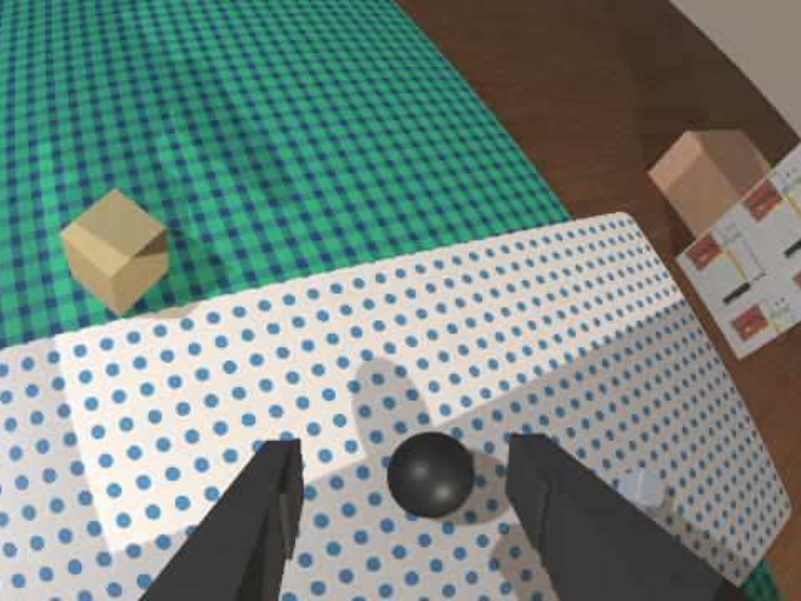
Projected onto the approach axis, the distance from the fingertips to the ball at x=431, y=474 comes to 70 mm.
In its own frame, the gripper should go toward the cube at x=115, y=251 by 123 mm to the left and 51 mm up.
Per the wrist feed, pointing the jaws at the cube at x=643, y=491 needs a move down.
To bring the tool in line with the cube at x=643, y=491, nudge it right.
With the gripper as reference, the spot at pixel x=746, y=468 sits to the right.
